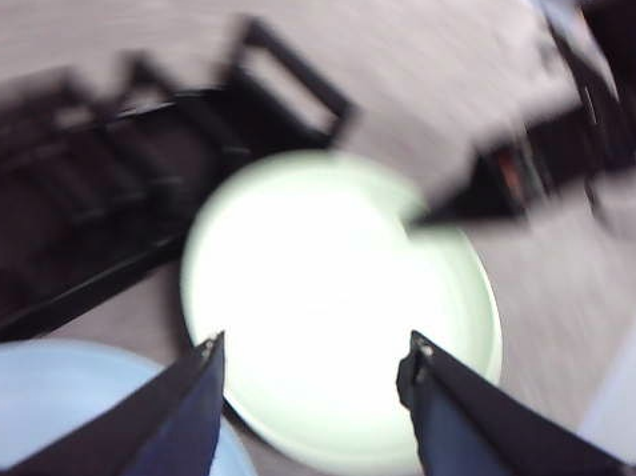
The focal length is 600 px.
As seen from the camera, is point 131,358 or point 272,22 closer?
point 131,358

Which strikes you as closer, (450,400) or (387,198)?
(450,400)

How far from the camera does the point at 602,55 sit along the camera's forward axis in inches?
12.81

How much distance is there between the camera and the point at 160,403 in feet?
0.32

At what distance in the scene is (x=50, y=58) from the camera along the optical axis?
1.551ft

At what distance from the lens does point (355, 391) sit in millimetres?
374

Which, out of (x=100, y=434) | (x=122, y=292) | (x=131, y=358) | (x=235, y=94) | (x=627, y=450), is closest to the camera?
(x=100, y=434)

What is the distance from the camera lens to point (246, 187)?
1.362 feet

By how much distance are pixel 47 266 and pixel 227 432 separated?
0.13 m

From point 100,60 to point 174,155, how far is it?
150mm

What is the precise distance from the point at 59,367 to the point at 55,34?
30.6 centimetres

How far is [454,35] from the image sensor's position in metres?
0.74

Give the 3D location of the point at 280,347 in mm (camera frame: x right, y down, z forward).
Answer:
(-23, 68, 377)

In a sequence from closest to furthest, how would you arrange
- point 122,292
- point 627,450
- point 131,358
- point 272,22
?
point 131,358 < point 122,292 < point 627,450 < point 272,22

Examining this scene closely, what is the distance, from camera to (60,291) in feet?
1.08

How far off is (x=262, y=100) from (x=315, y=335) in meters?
0.19

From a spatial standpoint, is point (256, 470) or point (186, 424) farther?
point (256, 470)

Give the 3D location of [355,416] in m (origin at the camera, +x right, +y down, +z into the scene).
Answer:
(0.022, 0.107, 0.363)

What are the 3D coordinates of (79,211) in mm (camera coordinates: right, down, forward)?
(-120, -13, 304)

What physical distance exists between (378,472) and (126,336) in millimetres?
164

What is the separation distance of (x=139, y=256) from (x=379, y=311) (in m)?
0.17

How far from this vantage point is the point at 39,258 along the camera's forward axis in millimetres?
336

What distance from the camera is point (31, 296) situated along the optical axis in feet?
1.07
